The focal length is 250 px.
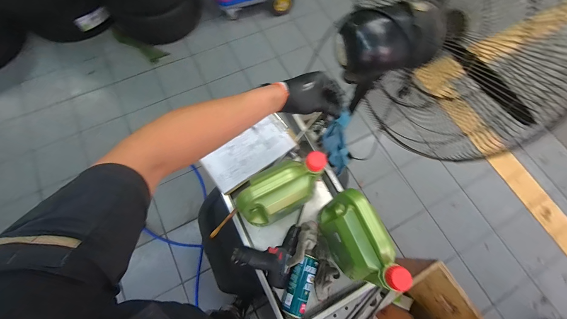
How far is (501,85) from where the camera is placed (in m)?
0.513

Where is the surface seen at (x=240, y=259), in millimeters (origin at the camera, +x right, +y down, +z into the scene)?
(-114, 265, 653)

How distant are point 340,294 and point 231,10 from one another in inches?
88.08

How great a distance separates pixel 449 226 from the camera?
171.1 centimetres

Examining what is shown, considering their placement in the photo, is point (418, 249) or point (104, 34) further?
point (104, 34)

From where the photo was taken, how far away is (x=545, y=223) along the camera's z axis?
1799 mm

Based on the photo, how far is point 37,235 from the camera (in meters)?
0.216

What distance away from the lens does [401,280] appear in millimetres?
478

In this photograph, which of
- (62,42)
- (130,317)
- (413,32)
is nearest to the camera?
(130,317)

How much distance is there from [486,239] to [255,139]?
5.674ft

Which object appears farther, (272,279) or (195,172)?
(195,172)

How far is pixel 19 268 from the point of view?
0.188 meters

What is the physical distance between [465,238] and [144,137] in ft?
6.596

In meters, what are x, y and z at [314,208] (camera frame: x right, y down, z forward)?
(0.107, 0.167, 0.840)

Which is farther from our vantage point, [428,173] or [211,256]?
[428,173]

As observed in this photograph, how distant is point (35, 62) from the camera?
6.331ft

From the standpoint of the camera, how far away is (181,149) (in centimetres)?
37.9

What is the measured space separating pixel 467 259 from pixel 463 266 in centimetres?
8.2

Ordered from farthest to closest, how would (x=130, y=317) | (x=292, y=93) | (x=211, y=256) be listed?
(x=211, y=256)
(x=292, y=93)
(x=130, y=317)

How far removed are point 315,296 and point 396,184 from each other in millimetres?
1229

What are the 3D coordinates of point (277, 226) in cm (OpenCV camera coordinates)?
(-2.0, 22.1, 80.6)

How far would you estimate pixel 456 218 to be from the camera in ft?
5.555

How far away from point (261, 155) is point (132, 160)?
1.704 feet
